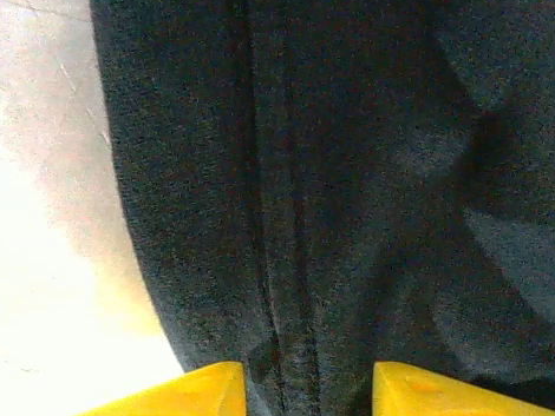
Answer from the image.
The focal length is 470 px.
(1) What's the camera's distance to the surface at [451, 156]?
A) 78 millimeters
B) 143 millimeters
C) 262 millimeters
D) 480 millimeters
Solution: A) 78 millimeters
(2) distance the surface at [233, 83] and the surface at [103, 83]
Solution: 19 millimeters
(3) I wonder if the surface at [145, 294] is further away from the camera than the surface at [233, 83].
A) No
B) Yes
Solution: B) Yes
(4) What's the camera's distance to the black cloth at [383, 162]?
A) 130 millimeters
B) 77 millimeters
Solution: B) 77 millimeters
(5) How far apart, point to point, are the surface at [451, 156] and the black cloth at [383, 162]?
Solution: 13 millimeters
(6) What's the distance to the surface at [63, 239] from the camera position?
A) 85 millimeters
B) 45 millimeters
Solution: A) 85 millimeters
